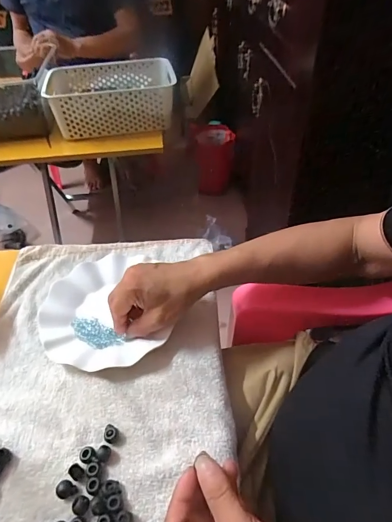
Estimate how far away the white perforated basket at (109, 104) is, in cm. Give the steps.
Opposite edges: (40, 94), (176, 81)
Physical span ≈ 35.4 cm
Span in the image = √((176 - 40)² + (94 - 81)²) = 137 px
Focal length ≈ 350 px
Depth = focal length · physical span / span in the image = 350 · 35.4 / 137 = 90.4 cm
